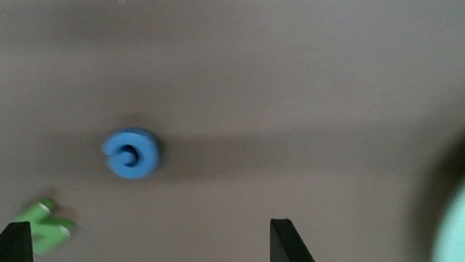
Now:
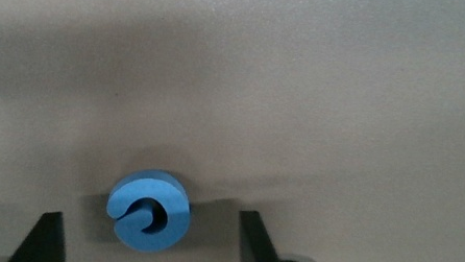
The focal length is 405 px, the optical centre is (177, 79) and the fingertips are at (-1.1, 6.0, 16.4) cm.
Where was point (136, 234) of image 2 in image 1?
[121, 166]
